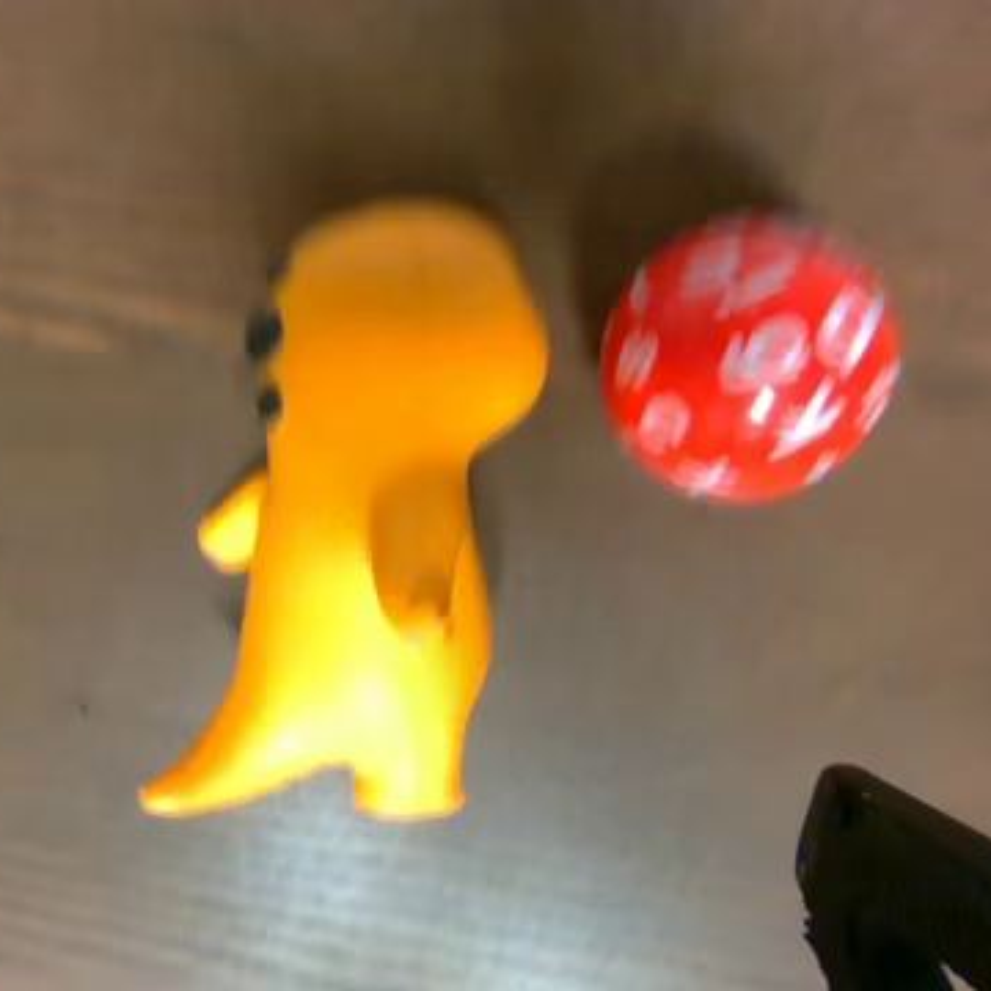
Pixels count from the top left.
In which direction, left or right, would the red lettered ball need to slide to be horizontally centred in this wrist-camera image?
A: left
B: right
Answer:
A
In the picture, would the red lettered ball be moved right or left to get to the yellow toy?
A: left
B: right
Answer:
A
